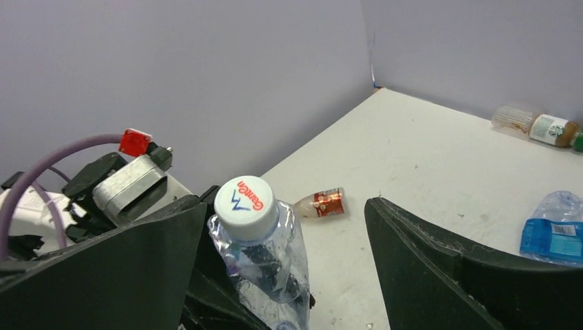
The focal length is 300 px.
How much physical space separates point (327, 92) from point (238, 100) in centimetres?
29.3

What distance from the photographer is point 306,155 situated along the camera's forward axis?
0.84 meters

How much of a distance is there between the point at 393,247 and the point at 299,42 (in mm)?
750

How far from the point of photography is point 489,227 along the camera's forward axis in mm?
531

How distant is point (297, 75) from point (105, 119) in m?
0.47

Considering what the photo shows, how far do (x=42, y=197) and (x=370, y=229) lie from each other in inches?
17.52

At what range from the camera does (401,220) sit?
0.11m

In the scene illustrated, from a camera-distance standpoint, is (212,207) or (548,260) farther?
(548,260)

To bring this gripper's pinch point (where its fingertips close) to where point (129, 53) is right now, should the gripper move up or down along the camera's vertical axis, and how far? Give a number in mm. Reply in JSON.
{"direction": "up", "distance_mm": 233}

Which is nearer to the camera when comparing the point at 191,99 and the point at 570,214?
the point at 570,214

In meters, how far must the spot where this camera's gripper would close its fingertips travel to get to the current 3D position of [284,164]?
0.69

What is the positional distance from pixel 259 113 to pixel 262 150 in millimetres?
112

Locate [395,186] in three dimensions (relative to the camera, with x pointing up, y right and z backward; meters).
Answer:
(-0.049, 0.237, -0.664)

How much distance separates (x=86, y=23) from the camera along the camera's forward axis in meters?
0.52

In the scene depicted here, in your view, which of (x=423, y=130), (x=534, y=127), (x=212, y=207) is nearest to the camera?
(x=212, y=207)

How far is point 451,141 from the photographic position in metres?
0.71

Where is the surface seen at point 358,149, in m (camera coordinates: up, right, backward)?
(0.040, 0.183, -0.789)

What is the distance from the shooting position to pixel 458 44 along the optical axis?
681mm

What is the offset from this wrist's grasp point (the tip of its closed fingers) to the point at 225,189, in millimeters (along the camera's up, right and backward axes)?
(6, -29, -4)

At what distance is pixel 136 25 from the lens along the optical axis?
56.1 cm

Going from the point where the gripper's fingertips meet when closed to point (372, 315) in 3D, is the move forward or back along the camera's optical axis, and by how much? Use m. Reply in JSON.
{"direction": "forward", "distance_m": 0.338}

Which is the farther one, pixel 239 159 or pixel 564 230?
pixel 239 159

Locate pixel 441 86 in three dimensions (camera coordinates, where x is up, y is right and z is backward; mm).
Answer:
(207, 404, -790)

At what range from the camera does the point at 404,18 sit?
2.466 ft

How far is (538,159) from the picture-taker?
598mm

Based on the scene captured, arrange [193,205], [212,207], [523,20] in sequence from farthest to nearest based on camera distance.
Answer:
[523,20], [212,207], [193,205]

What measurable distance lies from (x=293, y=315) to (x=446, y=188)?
51.6 cm
